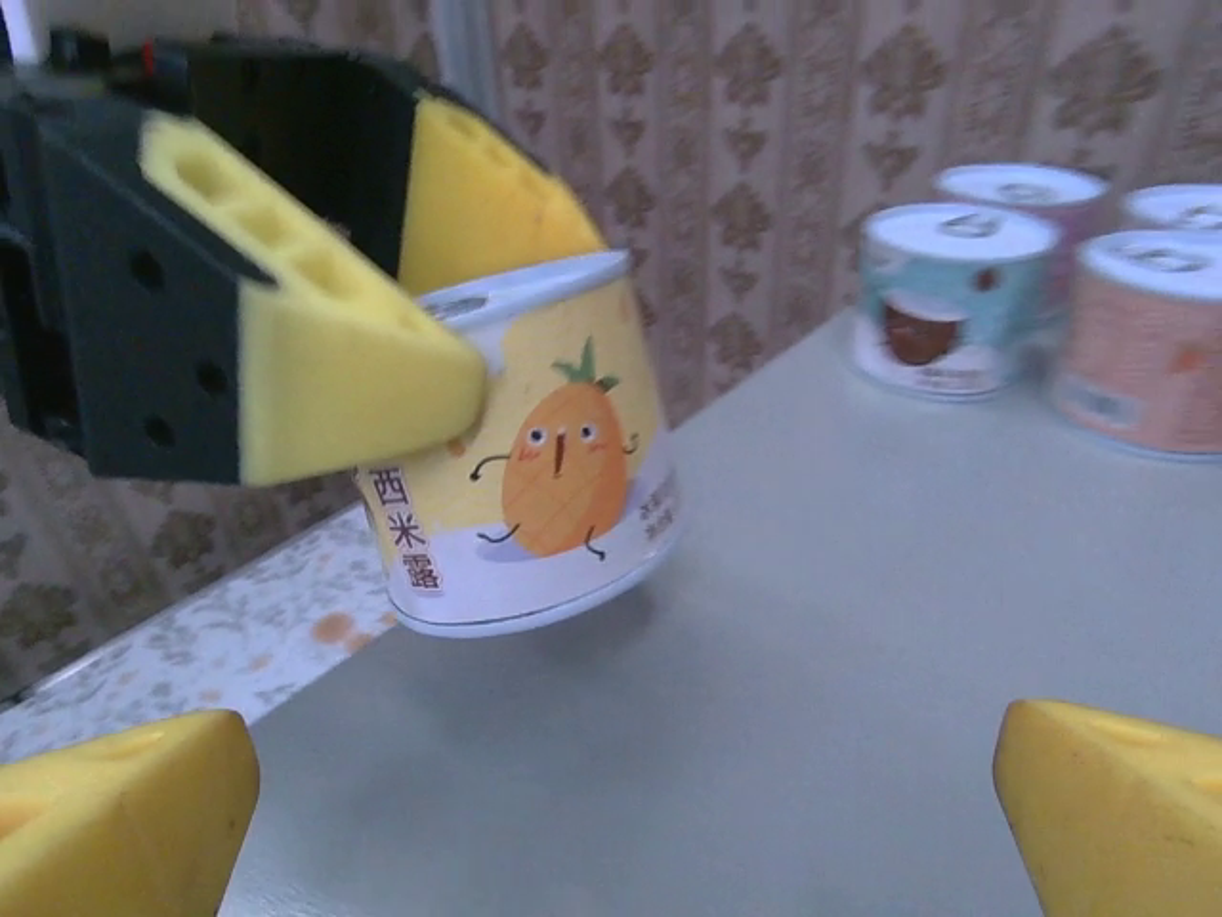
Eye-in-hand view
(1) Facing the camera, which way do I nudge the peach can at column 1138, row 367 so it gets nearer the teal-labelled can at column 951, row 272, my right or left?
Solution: Right.
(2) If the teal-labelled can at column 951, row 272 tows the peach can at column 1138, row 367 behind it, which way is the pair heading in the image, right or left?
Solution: Left.
